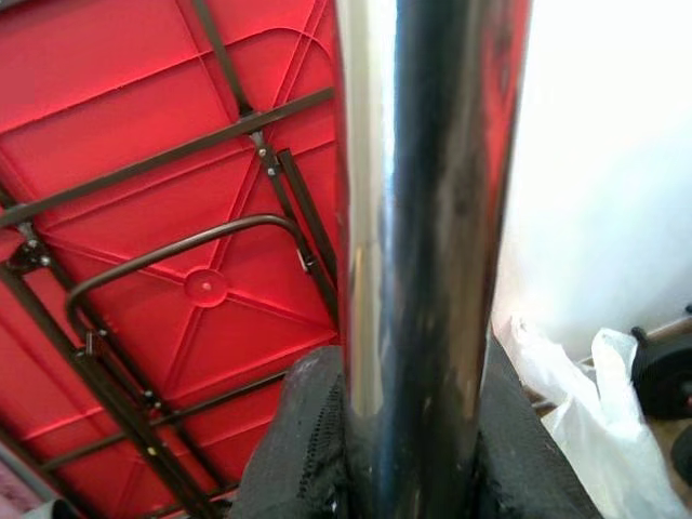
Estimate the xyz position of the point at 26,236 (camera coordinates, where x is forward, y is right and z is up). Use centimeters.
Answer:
(59.2, -43.2, 2.3)

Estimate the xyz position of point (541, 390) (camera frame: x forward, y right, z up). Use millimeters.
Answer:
(806, 359, -253)

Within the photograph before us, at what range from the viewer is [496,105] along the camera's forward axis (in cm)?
5.2

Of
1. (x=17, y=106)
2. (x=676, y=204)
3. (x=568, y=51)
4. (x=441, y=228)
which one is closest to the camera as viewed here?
(x=441, y=228)

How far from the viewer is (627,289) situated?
91.6 centimetres

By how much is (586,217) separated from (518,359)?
297mm

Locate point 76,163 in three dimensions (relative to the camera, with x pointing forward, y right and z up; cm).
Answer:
(57.5, -35.4, 11.8)

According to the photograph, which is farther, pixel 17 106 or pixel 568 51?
pixel 568 51

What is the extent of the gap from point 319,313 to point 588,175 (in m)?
0.542

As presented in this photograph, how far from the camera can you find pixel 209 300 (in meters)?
0.685

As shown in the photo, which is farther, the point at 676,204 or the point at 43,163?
the point at 676,204

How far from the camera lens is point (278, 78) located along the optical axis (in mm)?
570

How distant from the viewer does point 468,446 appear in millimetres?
68

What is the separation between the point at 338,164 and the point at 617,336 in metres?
0.862

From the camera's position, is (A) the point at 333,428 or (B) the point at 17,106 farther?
(B) the point at 17,106

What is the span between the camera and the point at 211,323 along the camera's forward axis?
0.703 metres

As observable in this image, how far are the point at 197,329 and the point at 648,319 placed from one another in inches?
37.02

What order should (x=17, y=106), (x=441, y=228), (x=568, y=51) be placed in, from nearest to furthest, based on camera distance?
(x=441, y=228)
(x=17, y=106)
(x=568, y=51)

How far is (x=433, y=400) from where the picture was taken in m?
0.063

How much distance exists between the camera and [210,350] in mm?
724

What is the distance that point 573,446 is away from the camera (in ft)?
2.470

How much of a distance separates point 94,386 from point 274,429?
0.697 metres

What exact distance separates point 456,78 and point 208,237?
0.585 m
